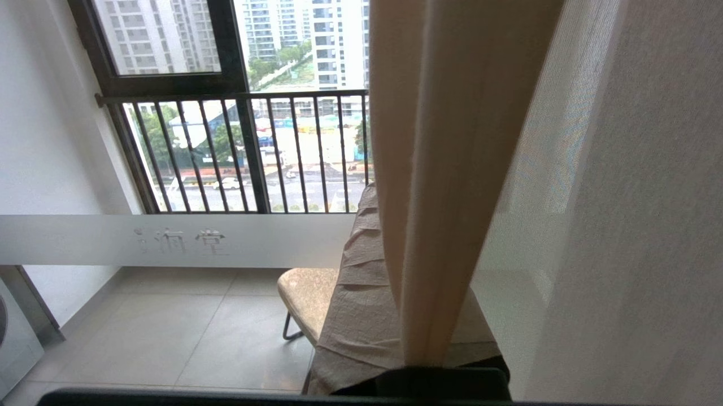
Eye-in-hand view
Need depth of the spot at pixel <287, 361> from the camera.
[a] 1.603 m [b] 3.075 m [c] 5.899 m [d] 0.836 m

[a] 1.603 m

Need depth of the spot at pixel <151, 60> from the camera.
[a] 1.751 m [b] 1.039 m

[a] 1.751 m

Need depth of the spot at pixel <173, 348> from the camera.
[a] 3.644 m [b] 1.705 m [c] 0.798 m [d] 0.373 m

[b] 1.705 m

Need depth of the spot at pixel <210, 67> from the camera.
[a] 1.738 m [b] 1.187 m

[a] 1.738 m

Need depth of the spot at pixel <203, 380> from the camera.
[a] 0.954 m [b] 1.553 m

[b] 1.553 m

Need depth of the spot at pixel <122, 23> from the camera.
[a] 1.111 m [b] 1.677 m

[b] 1.677 m

